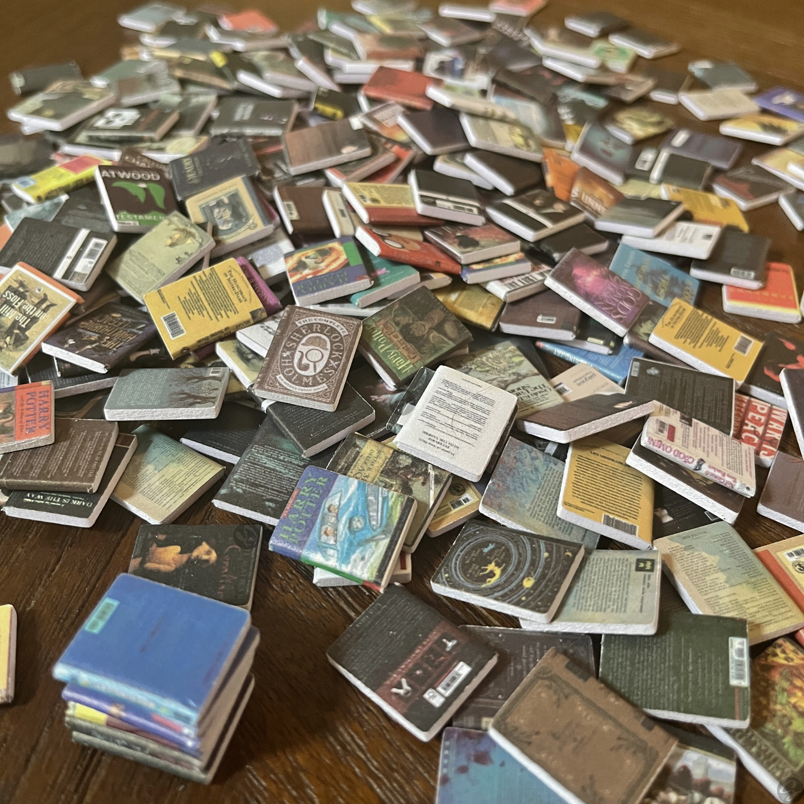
true width of the green book cover at (684, 669):
1.6 cm
the teal book cover at (344, 526) physical width:
1.6 cm
true width of the black book cover at (410, 657):
1.7 cm
lens-to-black book cover at (410, 657) distance:
17.2 cm
measured depth of the teal book cover at (344, 526):
18.3 cm
the red book cover at (406, 251) length estimate:
2.3 cm
